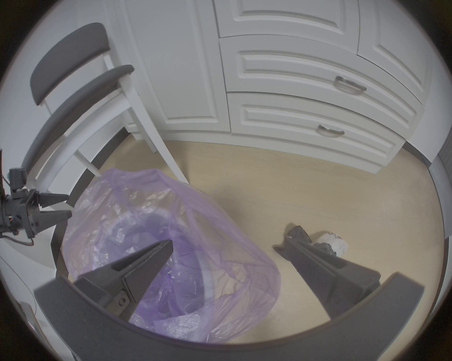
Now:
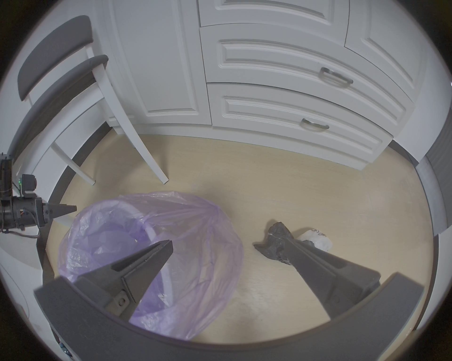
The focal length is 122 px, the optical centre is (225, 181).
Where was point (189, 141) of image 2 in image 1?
[208, 147]
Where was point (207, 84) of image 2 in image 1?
[227, 93]
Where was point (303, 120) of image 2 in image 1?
[319, 126]
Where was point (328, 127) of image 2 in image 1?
[344, 132]
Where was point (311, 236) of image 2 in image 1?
[328, 239]
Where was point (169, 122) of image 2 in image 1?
[189, 129]
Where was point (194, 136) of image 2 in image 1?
[212, 142]
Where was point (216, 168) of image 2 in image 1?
[236, 174]
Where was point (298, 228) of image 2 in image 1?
[315, 231]
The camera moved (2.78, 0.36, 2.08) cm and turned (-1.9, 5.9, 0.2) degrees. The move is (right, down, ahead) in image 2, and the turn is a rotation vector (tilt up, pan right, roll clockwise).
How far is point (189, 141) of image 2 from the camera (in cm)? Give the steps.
Same point in image 1: (208, 147)
Lens distortion: small
With the camera's turn undone = (208, 147) rotated by (1.9, -5.9, -0.2) degrees = (195, 142)
Shift in x = 195 - 189 = 6 px, too small to triangulate
Depth by eye ≈ 57.6 cm
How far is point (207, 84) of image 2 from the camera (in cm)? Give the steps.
Same point in image 1: (227, 93)
Lens distortion: too large to triangulate
Depth by eye ≈ 34.5 cm
